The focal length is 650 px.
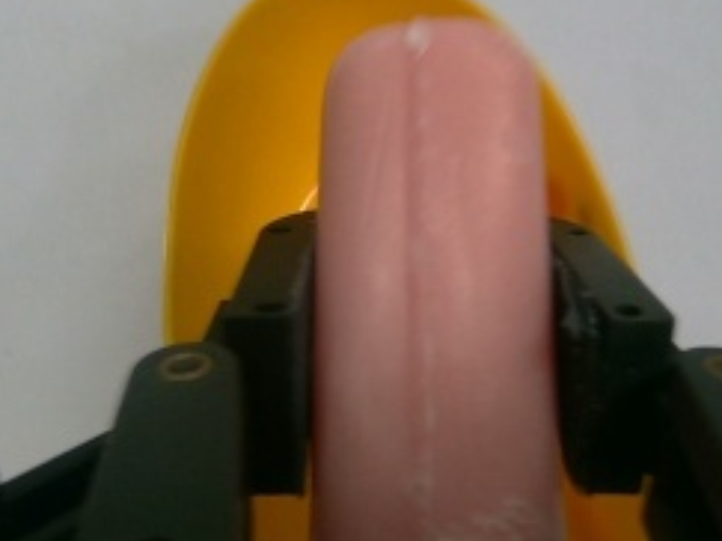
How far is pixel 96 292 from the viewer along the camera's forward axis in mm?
156

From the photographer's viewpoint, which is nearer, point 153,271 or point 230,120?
point 230,120

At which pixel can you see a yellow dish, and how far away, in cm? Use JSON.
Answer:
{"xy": [227, 179], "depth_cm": 11.2}

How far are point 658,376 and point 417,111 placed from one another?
0.040m

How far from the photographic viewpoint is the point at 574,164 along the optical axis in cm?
10.4

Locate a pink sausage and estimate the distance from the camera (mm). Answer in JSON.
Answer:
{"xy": [435, 313], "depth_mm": 68}

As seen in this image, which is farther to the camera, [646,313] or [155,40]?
[155,40]

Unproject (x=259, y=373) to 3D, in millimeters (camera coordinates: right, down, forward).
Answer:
(-12, 12, 76)

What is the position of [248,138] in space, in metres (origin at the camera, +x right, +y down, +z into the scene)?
(-0.020, -0.024, 0.116)

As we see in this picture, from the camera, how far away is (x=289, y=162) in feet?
0.412

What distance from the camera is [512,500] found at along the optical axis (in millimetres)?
64

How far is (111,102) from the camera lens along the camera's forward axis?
6.63 inches

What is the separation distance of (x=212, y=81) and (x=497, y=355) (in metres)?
0.068

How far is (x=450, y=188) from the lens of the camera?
2.83 inches

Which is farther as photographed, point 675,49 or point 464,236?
point 675,49

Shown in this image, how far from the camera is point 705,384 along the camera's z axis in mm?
68

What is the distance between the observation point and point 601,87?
170mm

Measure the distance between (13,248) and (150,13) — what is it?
0.071m

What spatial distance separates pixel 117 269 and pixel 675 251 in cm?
13.8
